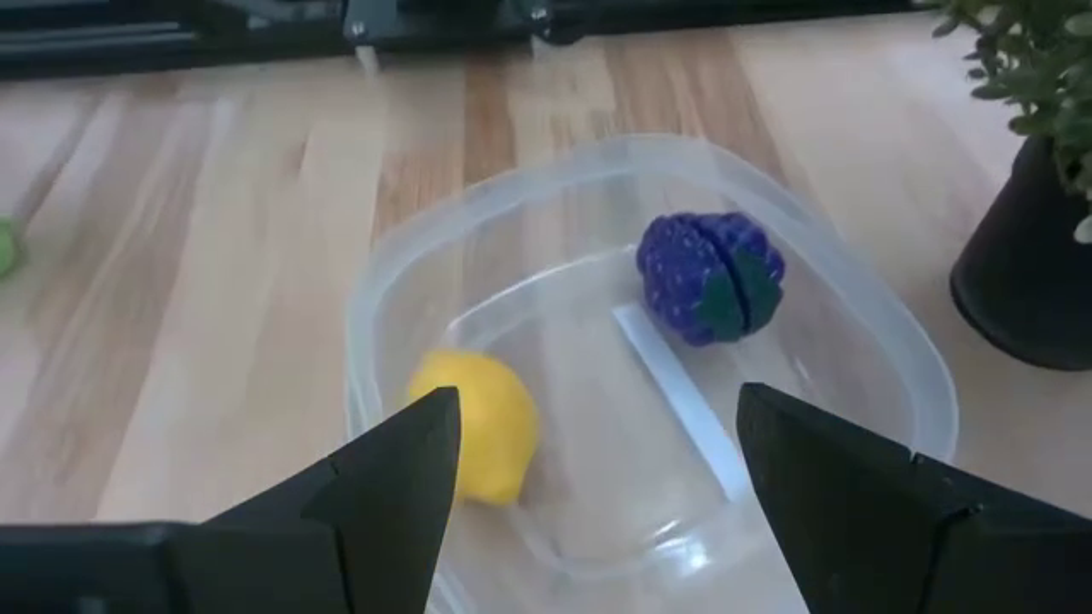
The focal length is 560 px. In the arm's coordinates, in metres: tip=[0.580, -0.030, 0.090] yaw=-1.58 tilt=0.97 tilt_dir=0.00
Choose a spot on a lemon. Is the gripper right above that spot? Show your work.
Lemon: at (499, 444)
Spot straight below the gripper: (583, 527)
Error right in the image ≈ -0.025 m
Error up in the image ≈ 0.014 m
Image right, in the arm's axes = (cos(yaw), sin(yaw)) = (cos(-1.58), sin(-1.58)) = (-0.009, -1.000)
Image up, in the arm's axes = (-sin(yaw), cos(yaw)) = (1.000, -0.009)
Move = error right × image right + error up × image up = -0.025 × (-0.009, -1.000) + 0.014 × (1.000, -0.009) = (0.014, 0.025) m
Target = tip + move = (0.580, -0.030) + (0.014, 0.025) = (0.594, -0.005) m
Length of the move = √(0.014² + 0.025²) = 0.029 m
Lined up (within 0.02 m)? 0.029 ≥ 0.02, so no
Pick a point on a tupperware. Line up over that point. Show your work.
Tupperware: at (502, 278)
Spot straight below the gripper: (583, 527)
Error right in the image ≈ -0.032 m
Error up in the image ≈ 0.102 m
Image right, in the arm's axes = (cos(yaw), sin(yaw)) = (cos(-1.58), sin(-1.58)) = (-0.009, -1.000)
Image up, in the arm's axes = (-sin(yaw), cos(yaw)) = (1.000, -0.009)
Move = error right × image right + error up × image up = -0.032 × (-0.009, -1.000) + 0.102 × (1.000, -0.009) = (0.102, 0.031) m
Target = tip + move = (0.580, -0.030) + (0.102, 0.031) = (0.682, 0.001) m
Length of the move = √(0.102² + 0.031²) = 0.107 m
Lined up before the move (within 0.02 m)? 0.107 ≥ 0.02, so no
